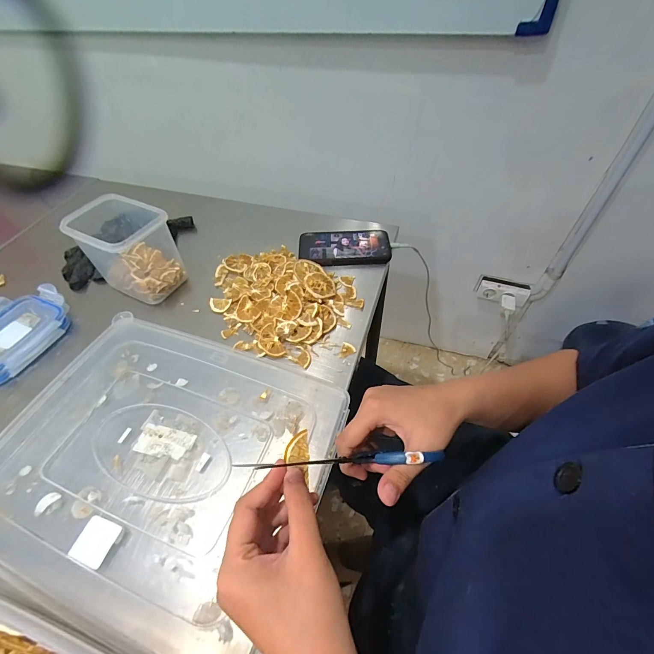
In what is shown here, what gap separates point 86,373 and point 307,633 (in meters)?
0.398

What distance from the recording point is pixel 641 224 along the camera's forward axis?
2.546 feet

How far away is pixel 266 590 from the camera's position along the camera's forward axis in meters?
0.211

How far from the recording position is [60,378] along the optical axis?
43.5 centimetres

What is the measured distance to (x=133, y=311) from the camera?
0.511m

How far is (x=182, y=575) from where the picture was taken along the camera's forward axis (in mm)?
303

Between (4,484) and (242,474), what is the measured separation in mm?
245

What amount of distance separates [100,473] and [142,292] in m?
0.252

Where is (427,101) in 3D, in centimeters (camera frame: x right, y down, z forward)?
(23.3, -52.4, 79.4)

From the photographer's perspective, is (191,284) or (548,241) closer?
(191,284)

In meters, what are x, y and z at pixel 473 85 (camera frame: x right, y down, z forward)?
(0.303, -0.499, 0.707)

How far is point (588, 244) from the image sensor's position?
0.845 metres

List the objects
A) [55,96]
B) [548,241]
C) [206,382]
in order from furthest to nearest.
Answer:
[55,96] > [548,241] > [206,382]

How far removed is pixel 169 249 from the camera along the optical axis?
52.1 cm

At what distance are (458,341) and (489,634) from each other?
1145mm

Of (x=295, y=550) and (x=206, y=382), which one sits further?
(x=206, y=382)

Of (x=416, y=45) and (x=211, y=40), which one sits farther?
(x=211, y=40)

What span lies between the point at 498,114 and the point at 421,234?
336 mm

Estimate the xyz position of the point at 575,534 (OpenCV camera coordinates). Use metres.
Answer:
(0.132, 0.110, 0.181)

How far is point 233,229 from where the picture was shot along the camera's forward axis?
63.4 centimetres

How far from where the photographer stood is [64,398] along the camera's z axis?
1.364 feet

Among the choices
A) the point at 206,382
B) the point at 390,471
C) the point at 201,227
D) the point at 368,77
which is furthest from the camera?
the point at 368,77

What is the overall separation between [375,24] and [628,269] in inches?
32.04
